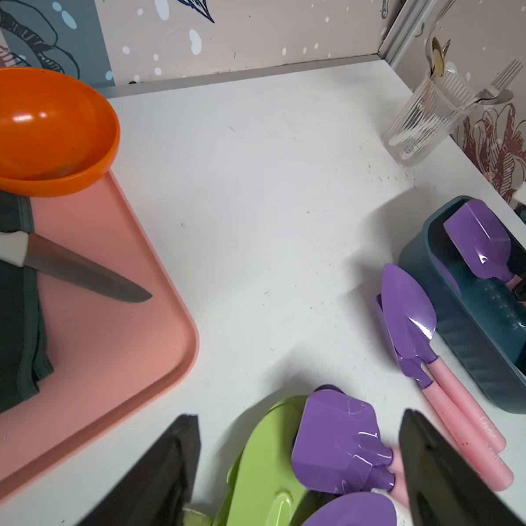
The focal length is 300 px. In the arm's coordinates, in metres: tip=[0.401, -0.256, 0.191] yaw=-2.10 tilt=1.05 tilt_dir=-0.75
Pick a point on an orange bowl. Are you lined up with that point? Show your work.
Orange bowl: at (21, 127)
Where the gripper would land if lowered vertically: (222, 436)
Error right in the image ≈ -0.202 m
Error up in the image ≈ 0.210 m
Image right, in the arm's axes = (cos(yaw), sin(yaw)) = (cos(-2.10), sin(-2.10)) = (-0.505, -0.863)
Image up, in the arm's axes = (-sin(yaw), cos(yaw)) = (0.863, -0.505)
Move = error right · image right + error up · image up = -0.202 · (-0.505, -0.863) + 0.210 · (0.863, -0.505) = (0.283, 0.068) m
Target = tip + move = (0.401, -0.256) + (0.283, 0.068) = (0.684, -0.188) m
Length of the move = √(0.283² + 0.068²) = 0.291 m
Lined up (within 0.02 m)? 0.291 ≥ 0.02, so no
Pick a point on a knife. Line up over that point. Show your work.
Knife: at (21, 249)
Where the gripper would land if lowered vertically: (222, 436)
Error right in the image ≈ -0.171 m
Error up in the image ≈ 0.116 m
Image right, in the arm's axes = (cos(yaw), sin(yaw)) = (cos(-2.10), sin(-2.10)) = (-0.505, -0.863)
Image up, in the arm's axes = (-sin(yaw), cos(yaw)) = (0.863, -0.505)
Move = error right · image right + error up · image up = -0.171 · (-0.505, -0.863) + 0.116 · (0.863, -0.505) = (0.186, 0.089) m
Target = tip + move = (0.401, -0.256) + (0.186, 0.089) = (0.587, -0.167) m
Length of the move = √(0.186² + 0.089²) = 0.206 m
Lined up before moving (within 0.02 m)? 0.206 ≥ 0.02, so no
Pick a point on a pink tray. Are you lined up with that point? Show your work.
Pink tray: at (139, 318)
Where the gripper would land if lowered vertically: (222, 436)
Error right in the image ≈ -0.080 m
Error up in the image ≈ 0.079 m
Image right, in the arm's axes = (cos(yaw), sin(yaw)) = (cos(-2.10), sin(-2.10)) = (-0.505, -0.863)
Image up, in the arm's axes = (-sin(yaw), cos(yaw)) = (0.863, -0.505)
Move = error right · image right + error up · image up = -0.080 · (-0.505, -0.863) + 0.079 · (0.863, -0.505) = (0.109, 0.029) m
Target = tip + move = (0.401, -0.256) + (0.109, 0.029) = (0.510, -0.227) m
Length of the move = √(0.109² + 0.029²) = 0.113 m
Lined up (within 0.02 m)? 0.113 ≥ 0.02, so no
